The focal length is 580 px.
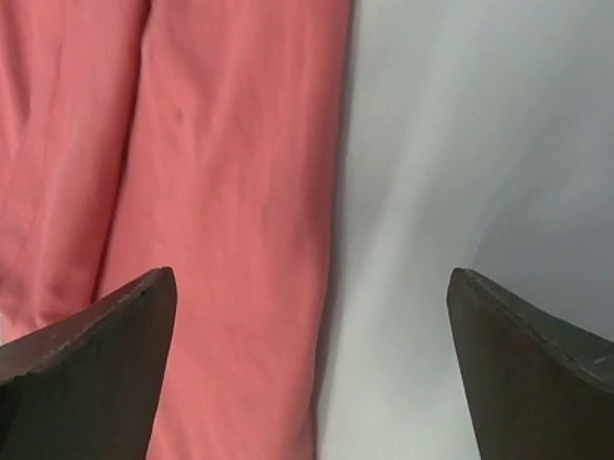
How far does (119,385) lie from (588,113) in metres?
0.127

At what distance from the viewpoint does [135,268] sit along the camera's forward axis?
254 mm

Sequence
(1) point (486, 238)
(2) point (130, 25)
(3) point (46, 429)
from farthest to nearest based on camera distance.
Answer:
(2) point (130, 25), (1) point (486, 238), (3) point (46, 429)

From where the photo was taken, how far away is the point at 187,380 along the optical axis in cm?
23.5

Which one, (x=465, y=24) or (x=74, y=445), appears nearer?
(x=74, y=445)

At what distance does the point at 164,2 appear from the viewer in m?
0.227

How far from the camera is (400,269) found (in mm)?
180

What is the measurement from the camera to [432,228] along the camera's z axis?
0.172 m

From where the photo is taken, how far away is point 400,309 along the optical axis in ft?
0.592

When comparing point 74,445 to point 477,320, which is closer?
point 74,445

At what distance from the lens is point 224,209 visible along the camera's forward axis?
0.699 feet

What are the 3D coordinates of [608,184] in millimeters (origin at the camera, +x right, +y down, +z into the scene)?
(75, -11, 140)

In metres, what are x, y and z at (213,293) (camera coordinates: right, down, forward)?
(-0.036, 0.024, 0.223)

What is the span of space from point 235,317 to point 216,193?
4.7 centimetres

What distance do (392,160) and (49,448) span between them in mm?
129

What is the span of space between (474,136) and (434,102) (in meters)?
0.017

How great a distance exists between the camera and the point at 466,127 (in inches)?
6.44

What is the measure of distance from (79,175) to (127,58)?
0.059 metres

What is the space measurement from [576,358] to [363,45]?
4.97 inches

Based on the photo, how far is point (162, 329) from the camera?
0.132m

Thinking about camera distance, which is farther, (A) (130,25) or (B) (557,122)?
(A) (130,25)

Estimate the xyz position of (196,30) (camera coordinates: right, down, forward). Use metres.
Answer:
(-0.044, -0.078, 0.220)

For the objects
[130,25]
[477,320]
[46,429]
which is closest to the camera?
[46,429]
